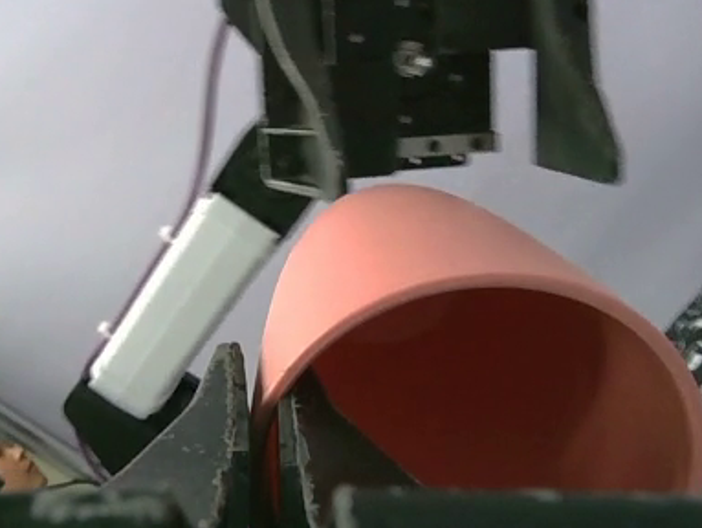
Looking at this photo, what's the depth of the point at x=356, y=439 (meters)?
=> 0.093m
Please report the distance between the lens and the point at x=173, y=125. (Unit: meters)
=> 0.789m
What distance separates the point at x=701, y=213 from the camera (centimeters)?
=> 82.9cm
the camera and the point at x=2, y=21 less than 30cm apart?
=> No
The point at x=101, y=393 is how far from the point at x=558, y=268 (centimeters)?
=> 43.1cm
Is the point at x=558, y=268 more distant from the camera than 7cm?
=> Yes
